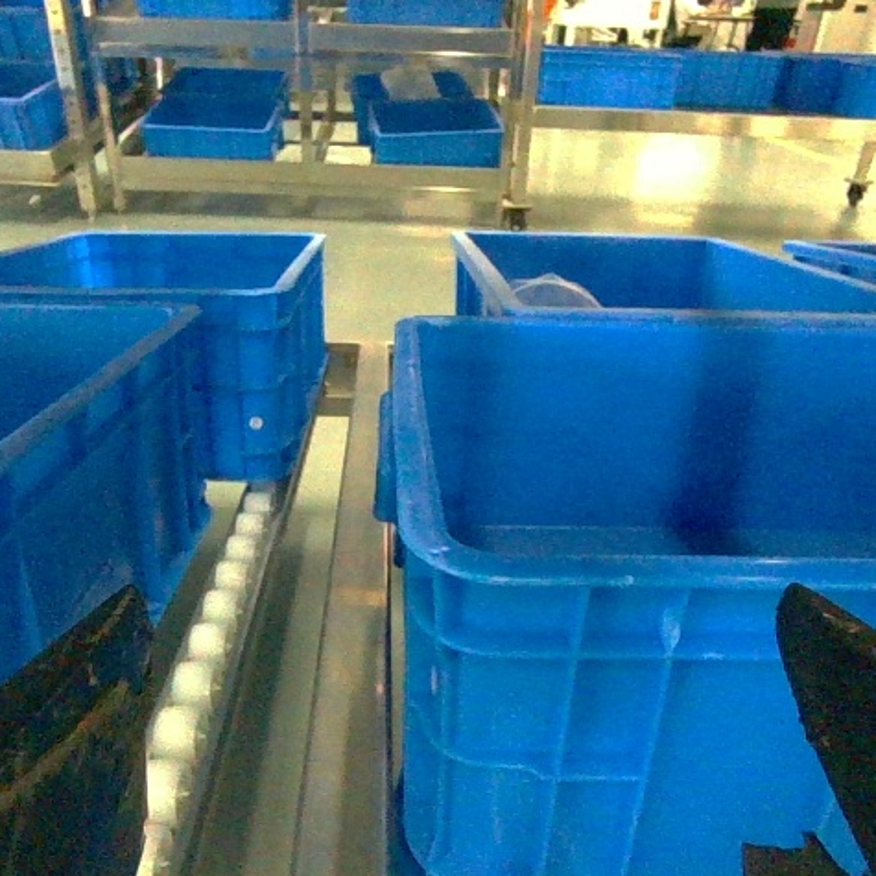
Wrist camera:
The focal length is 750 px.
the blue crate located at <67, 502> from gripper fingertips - 28.8 centimetres
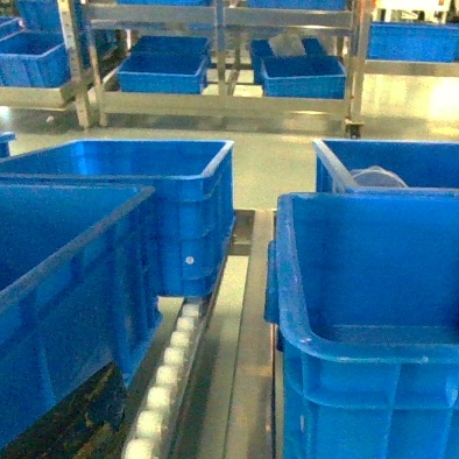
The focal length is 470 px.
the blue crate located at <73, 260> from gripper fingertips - 28.9 centimetres
